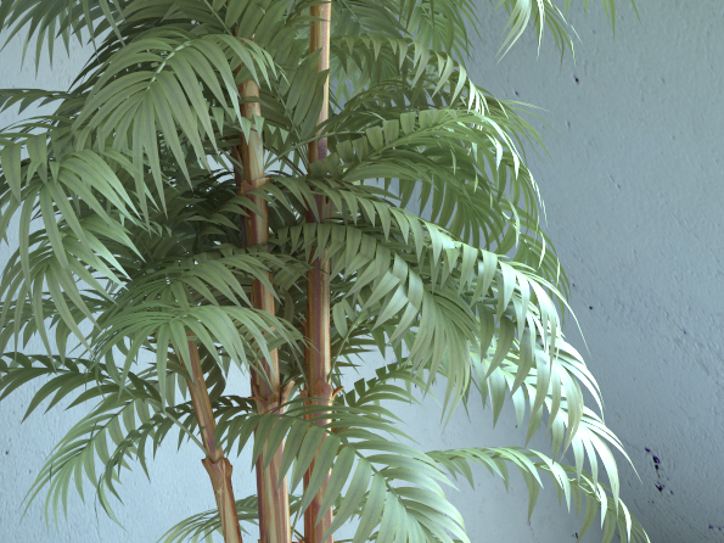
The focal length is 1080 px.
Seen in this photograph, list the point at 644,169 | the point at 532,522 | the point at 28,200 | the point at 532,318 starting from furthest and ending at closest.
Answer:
the point at 532,522 > the point at 644,169 > the point at 532,318 > the point at 28,200

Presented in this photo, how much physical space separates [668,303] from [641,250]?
0.15 m

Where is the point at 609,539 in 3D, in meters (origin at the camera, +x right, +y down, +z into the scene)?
(0.32, 0.35, 1.41)

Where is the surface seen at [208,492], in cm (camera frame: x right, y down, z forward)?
(-34, 49, 239)

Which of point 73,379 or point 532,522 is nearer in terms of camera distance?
point 73,379

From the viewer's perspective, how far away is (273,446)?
3.54 feet

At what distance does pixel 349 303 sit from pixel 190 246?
239mm

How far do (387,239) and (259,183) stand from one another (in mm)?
190

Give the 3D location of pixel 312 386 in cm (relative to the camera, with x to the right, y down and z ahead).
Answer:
(-6, 14, 127)

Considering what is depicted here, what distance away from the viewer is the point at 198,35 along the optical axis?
1.23 meters

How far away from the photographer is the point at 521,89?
7.45 ft

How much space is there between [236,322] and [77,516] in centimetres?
126

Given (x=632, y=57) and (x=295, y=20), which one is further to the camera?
(x=632, y=57)

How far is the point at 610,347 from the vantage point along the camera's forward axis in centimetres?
262

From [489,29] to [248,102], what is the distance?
3.68ft

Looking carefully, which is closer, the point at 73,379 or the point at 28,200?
the point at 28,200

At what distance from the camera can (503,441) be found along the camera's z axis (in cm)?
293

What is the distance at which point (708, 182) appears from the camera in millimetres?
2111

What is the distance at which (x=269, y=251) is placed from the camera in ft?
3.97

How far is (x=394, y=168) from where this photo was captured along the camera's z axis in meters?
1.30

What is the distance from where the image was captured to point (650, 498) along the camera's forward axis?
293 centimetres

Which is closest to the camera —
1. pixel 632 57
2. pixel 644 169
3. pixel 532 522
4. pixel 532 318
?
pixel 532 318

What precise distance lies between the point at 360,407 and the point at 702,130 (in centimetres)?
105
